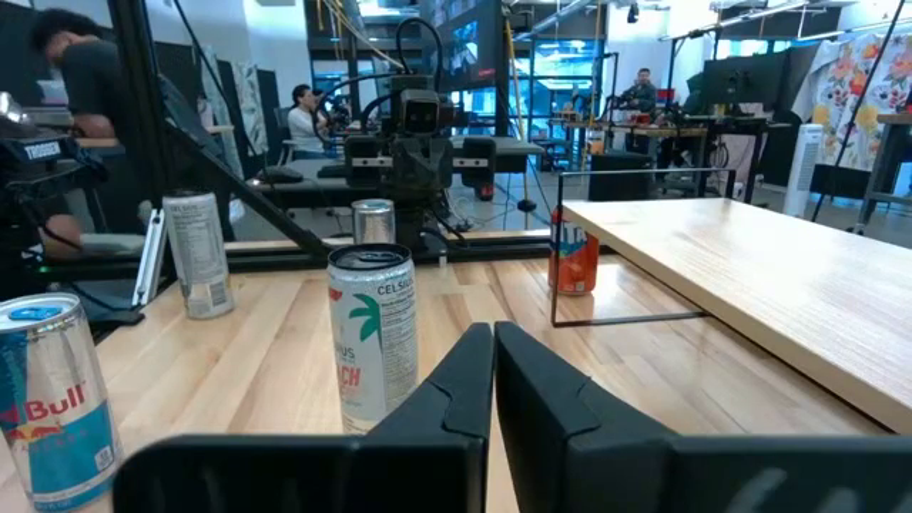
To bring the jaws onto the blue Red Bull can at 59,429 vertically in the wrist view, the gripper should travel 141 mm down.
Distance from the claw tips to the silver can at 372,268 is estimated at 185 mm.
The sideways correction needed to align the end effector with the blue Red Bull can at 59,429 is 253 mm to the left.
The forward distance from the fingertips along the gripper's axis to the blue Red Bull can at 59,429 is 131 mm.
